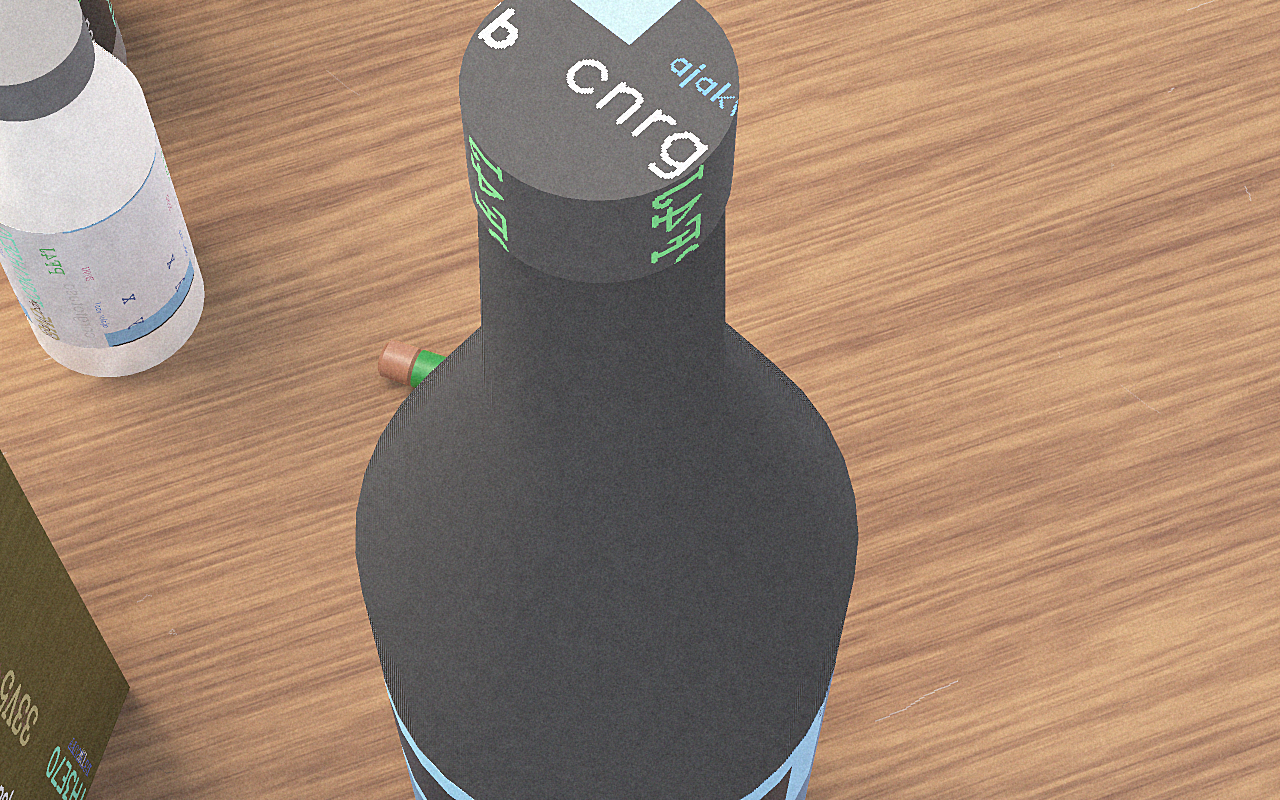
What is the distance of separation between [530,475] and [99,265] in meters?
0.25

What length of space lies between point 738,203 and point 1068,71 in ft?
0.32

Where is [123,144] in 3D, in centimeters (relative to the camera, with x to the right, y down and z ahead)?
(-11.2, -5.6, 50.3)

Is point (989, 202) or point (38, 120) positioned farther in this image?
point (989, 202)

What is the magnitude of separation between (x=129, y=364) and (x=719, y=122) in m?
0.35

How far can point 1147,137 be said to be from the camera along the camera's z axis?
0.60 meters

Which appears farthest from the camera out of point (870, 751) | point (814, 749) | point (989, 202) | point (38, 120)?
point (989, 202)

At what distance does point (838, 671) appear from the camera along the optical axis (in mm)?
536

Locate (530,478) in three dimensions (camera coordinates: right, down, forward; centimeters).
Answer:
(-1.4, 1.0, 30.0)

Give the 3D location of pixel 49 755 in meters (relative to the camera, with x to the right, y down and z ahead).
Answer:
(-0.125, 0.075, 0.489)

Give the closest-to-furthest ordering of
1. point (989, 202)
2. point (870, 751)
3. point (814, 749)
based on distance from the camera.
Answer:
point (814, 749) → point (870, 751) → point (989, 202)

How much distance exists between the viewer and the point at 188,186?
59.6 centimetres

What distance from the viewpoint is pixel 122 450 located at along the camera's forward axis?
0.56 meters

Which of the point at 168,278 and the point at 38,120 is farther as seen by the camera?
the point at 168,278

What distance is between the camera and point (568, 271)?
0.833ft

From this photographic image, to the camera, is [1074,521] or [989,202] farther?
[989,202]

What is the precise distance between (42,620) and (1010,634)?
220 mm

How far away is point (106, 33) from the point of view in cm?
59.0

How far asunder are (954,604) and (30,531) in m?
0.22

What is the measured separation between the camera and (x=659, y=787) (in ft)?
1.13

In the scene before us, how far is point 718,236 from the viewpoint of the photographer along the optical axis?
266 mm

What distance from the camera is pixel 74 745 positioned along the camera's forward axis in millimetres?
504

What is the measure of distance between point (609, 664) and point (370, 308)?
0.903 ft
